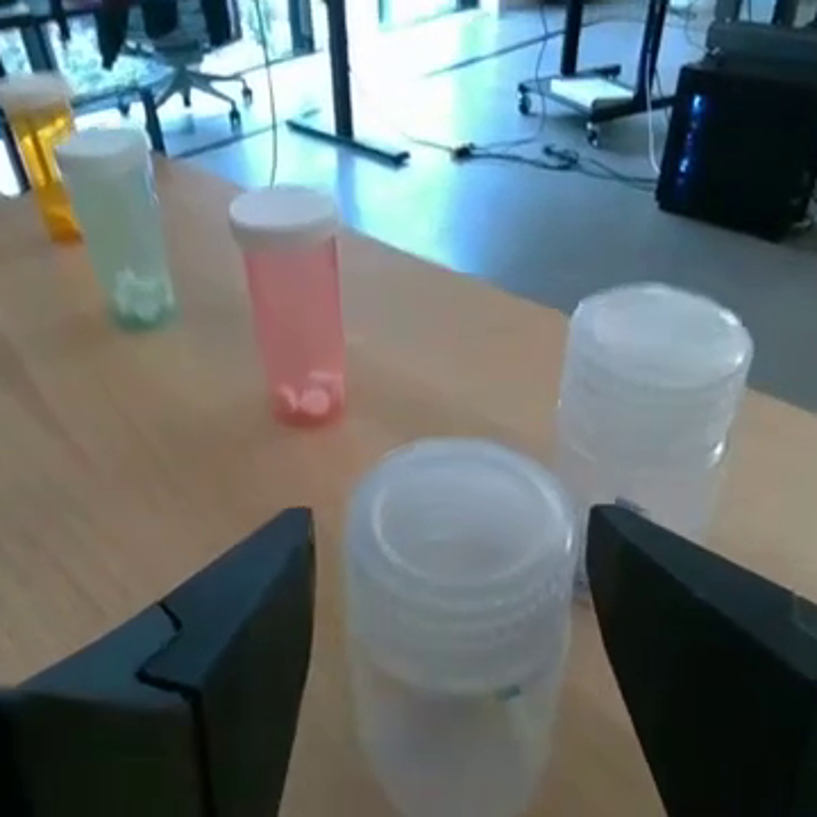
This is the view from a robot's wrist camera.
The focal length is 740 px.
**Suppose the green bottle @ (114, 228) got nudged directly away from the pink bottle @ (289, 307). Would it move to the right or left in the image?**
left

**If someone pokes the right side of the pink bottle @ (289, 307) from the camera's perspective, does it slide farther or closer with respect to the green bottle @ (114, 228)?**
closer

